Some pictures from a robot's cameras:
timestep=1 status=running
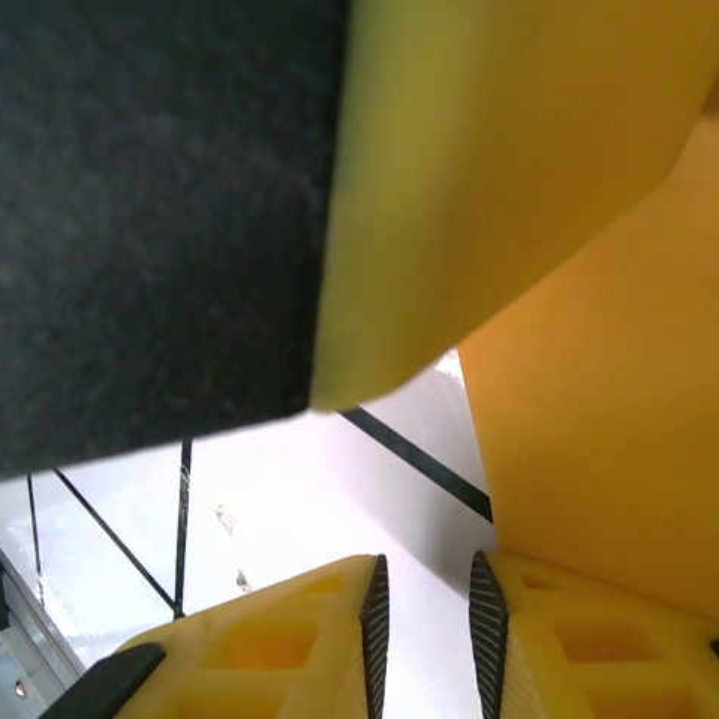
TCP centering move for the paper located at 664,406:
right 2.7 centimeters; up 3.7 centimeters
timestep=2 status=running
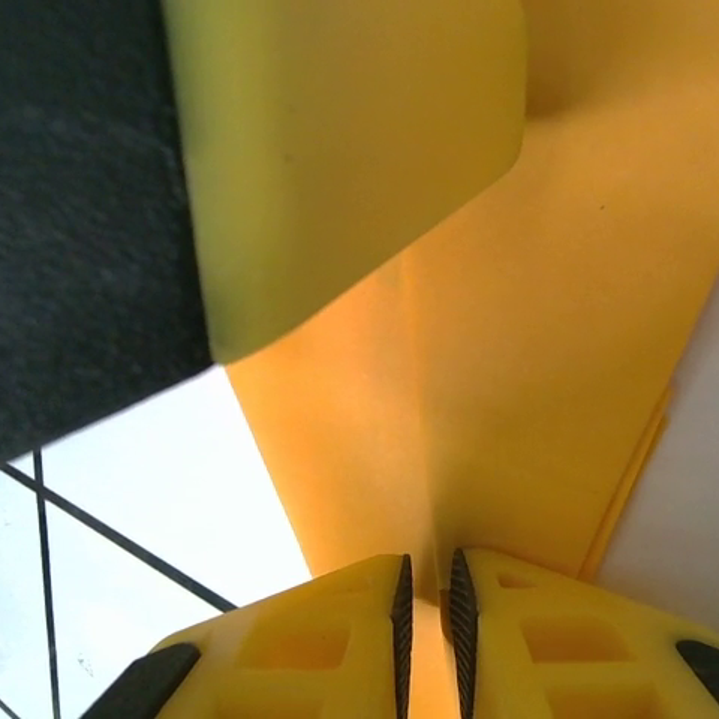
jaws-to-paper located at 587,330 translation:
right 1.8 centimeters; up 4.4 centimeters; back 0.1 centimeters
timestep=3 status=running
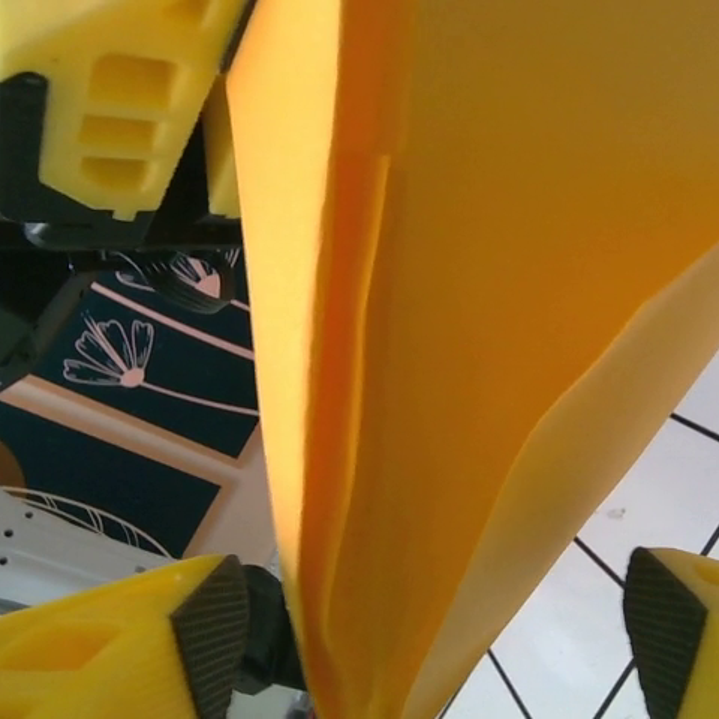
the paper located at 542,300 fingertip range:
5.1 centimeters
